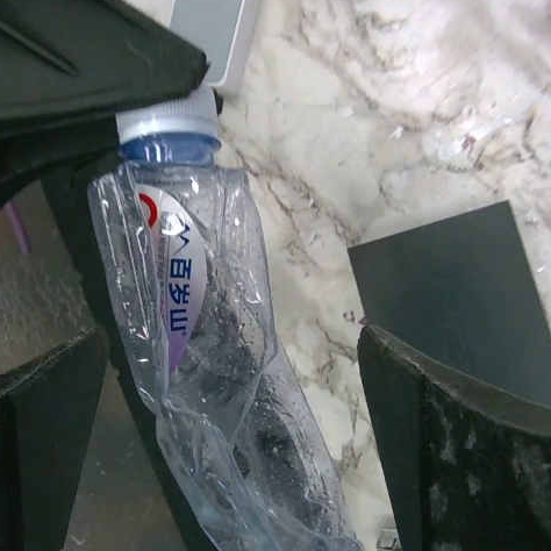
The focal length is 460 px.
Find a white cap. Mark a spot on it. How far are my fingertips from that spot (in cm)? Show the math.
Where the fingertips would meet: pixel (230, 335), depth ≈ 14.9 cm
White cap: pixel (192, 114), depth ≈ 13.2 cm
Forward = object depth - fingertip depth = 13.2 - 14.9 = -1.7 cm
Right of the fingertips ≈ -1.1 cm
Down from the fingertips ≈ -6.6 cm
Total distance = √(forward² + right² + down²) = √((-1.7)² + (-1.1)² + (-6.6)²) = 6.9 cm
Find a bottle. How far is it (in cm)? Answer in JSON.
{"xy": [177, 220], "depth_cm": 12.6}
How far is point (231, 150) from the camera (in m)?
0.373
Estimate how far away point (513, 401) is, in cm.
8.1
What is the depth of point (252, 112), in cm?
36.4
